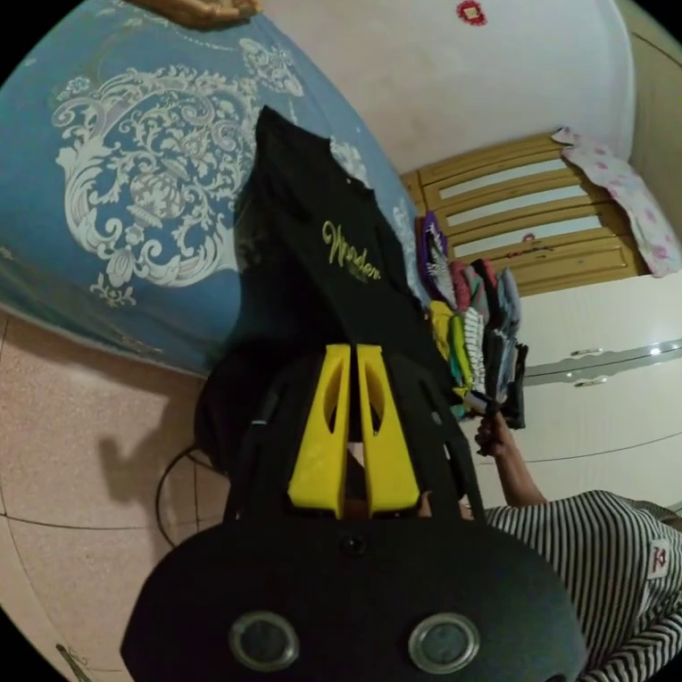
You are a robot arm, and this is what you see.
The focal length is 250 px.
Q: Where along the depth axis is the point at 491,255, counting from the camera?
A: 189.8 cm
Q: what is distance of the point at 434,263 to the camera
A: 108.8 cm
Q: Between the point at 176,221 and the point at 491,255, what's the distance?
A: 231.3 cm
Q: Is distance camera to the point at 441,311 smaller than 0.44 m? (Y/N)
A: N
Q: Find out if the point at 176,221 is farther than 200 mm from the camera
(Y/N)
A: Y
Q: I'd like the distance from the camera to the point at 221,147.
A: 31.8 cm
